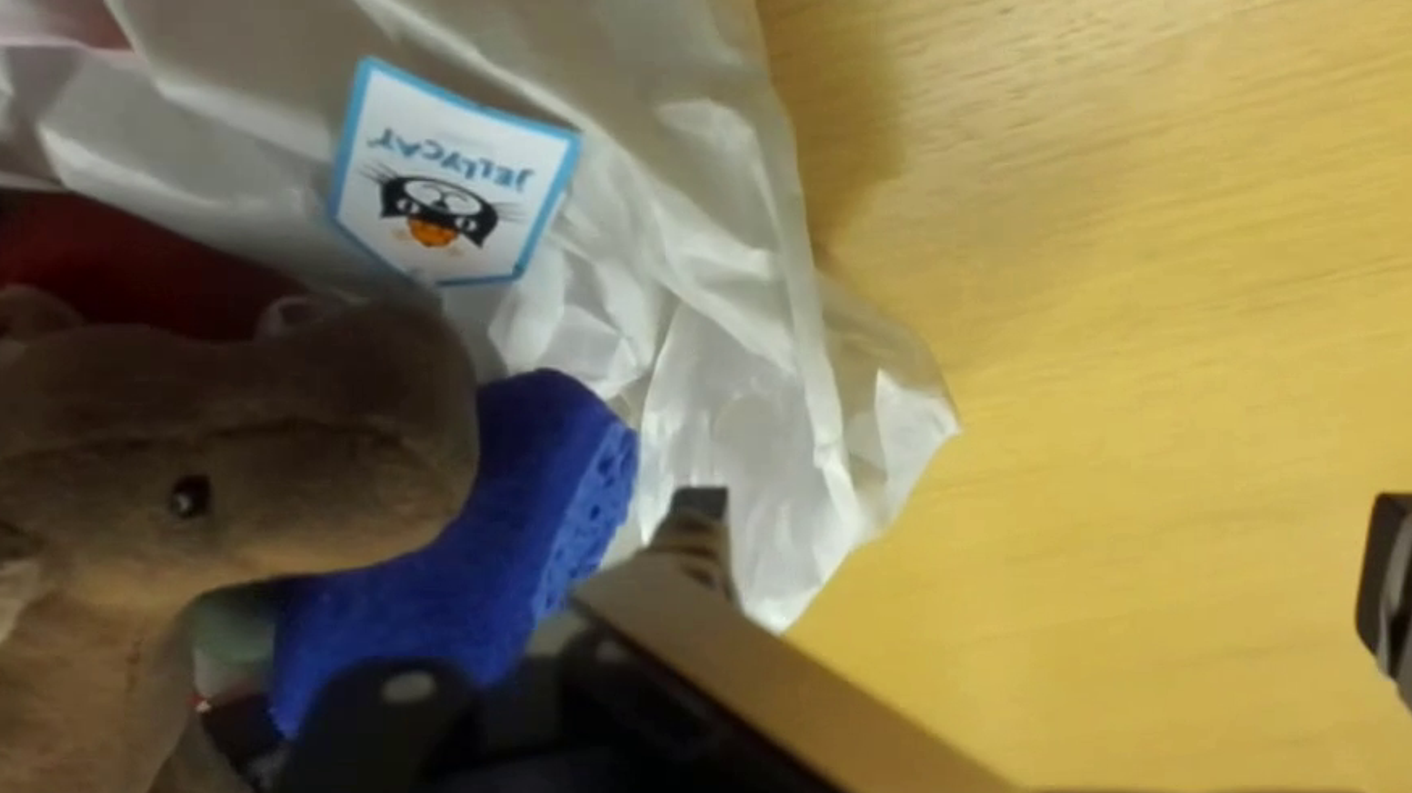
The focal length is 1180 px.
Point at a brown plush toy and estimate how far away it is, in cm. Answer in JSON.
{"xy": [112, 512], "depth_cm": 17.4}
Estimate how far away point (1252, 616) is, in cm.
50.7
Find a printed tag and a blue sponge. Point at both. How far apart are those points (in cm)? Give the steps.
Printed tag: pixel (453, 173), depth ≈ 18.7 cm
Blue sponge: pixel (501, 535), depth ≈ 20.0 cm
Gap in the image plane ≈ 5.9 cm
Depth gap = 20.0 - 18.7 = 1.3 cm
Straight-line distance = √(gap in the image plane² + depth gap²) = √(5.9² + 1.3²) = 6.0 cm
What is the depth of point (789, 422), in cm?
23.6
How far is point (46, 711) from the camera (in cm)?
19.7
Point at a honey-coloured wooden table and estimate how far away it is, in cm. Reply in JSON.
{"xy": [1322, 151], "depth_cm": 29.3}
